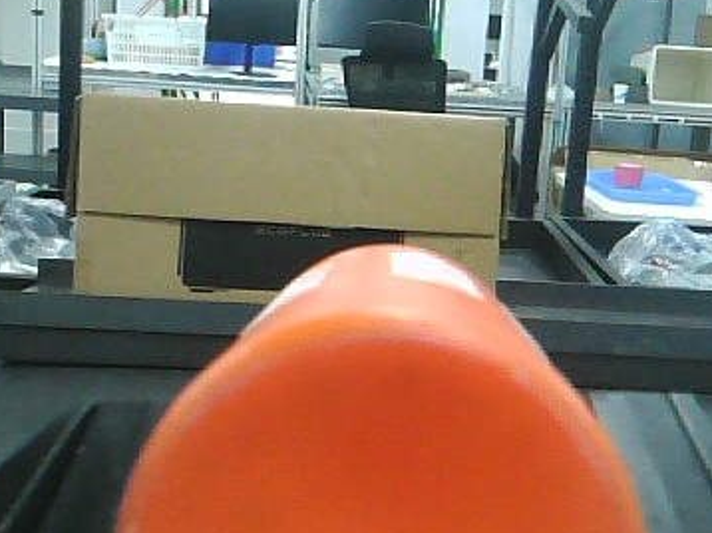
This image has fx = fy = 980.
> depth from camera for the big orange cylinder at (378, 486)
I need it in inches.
Around 3.2 in.
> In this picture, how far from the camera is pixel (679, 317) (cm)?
Depth: 119.5 cm.
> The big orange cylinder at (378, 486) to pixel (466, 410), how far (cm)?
I get 0.9 cm.
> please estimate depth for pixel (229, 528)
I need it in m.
Maybe 0.082 m.
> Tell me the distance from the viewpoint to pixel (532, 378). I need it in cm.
8.3 cm.
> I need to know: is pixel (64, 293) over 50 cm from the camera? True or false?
true
